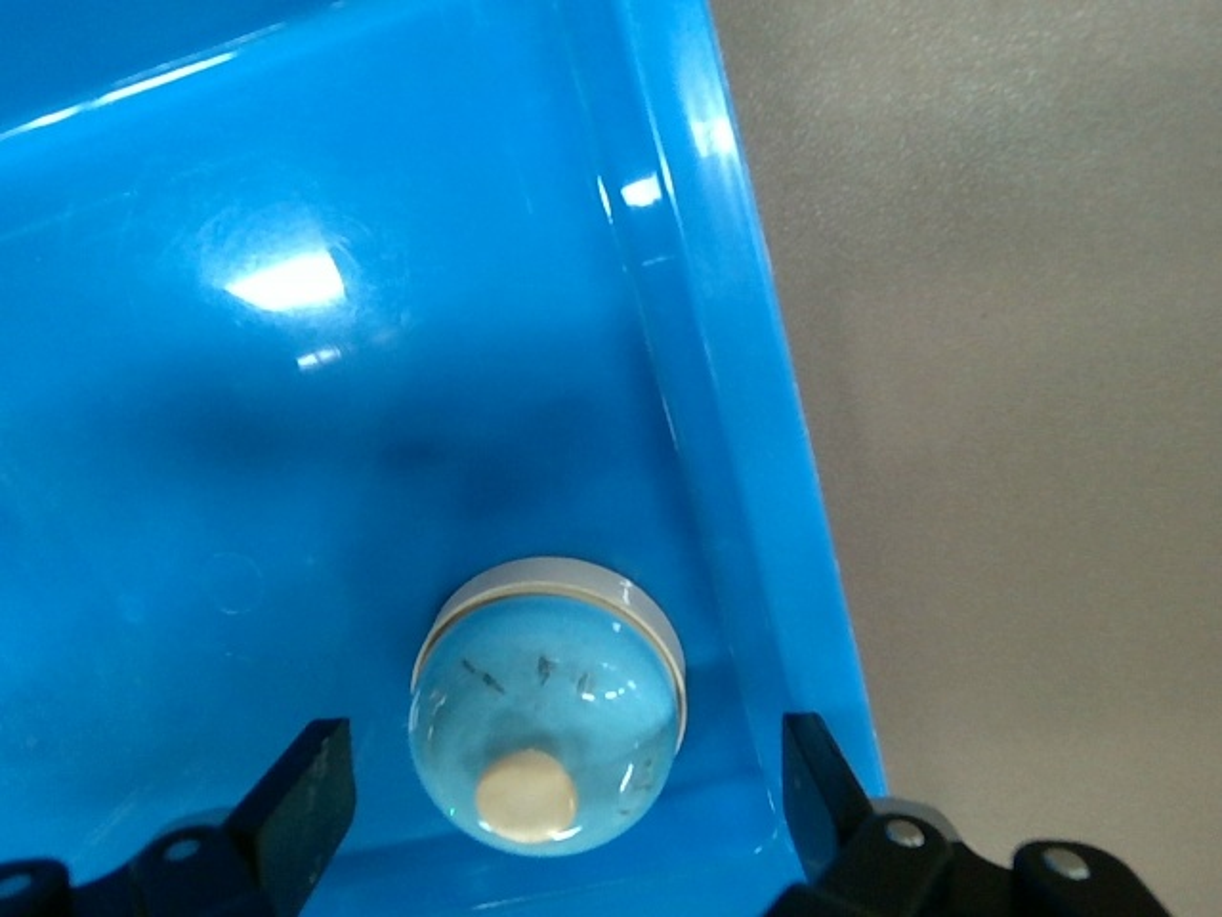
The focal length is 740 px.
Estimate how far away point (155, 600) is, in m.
0.18
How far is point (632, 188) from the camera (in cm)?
14.7
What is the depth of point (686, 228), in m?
0.12
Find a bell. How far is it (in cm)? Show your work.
Pixel: (545, 707)
Edge pixels: (547, 556), (547, 856)
Size in pixels = 856 − 556 = 300 px
True size ≈ 6.2 cm
Distance = focal length × true size ÷ size in pixels = 740 × 6.2 ÷ 300 = 15.3 cm
